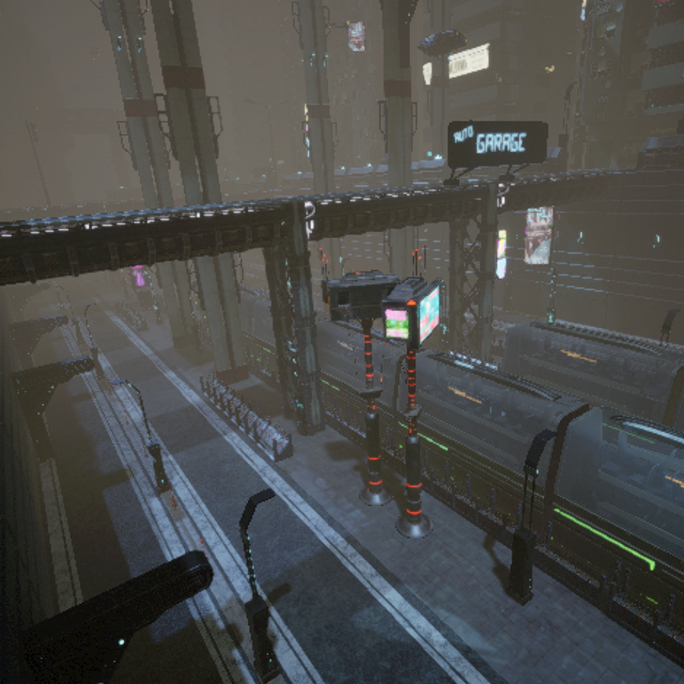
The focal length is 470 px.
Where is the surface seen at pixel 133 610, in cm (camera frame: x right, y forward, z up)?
(-439, 969, -566)

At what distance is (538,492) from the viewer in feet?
54.6

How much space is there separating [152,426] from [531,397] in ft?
70.1

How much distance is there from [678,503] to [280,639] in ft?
40.9

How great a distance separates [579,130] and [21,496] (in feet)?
180

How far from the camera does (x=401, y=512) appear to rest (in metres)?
18.7

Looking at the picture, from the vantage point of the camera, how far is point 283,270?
80.7 ft

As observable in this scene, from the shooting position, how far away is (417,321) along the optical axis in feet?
45.4

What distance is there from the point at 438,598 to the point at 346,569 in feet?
10.7

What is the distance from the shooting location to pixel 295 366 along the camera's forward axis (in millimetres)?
24085

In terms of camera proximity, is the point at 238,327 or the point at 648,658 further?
the point at 238,327

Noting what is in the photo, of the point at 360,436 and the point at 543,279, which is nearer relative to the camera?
the point at 360,436

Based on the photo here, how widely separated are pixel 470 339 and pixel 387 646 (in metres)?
23.3

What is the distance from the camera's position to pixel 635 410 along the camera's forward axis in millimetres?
20790

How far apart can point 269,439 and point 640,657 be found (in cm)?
1709

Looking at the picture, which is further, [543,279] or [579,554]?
[543,279]

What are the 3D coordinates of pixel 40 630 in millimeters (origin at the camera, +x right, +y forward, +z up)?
(-5894, 8994, -5653)

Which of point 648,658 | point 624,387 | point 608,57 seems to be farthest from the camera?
point 608,57

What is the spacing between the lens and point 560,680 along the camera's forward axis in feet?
39.6

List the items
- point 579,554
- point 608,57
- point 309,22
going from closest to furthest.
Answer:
point 579,554
point 309,22
point 608,57

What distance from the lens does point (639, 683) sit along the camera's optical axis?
11.8 metres

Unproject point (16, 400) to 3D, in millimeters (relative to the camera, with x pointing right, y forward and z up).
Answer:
(-15594, 22442, -2832)

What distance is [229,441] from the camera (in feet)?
82.4
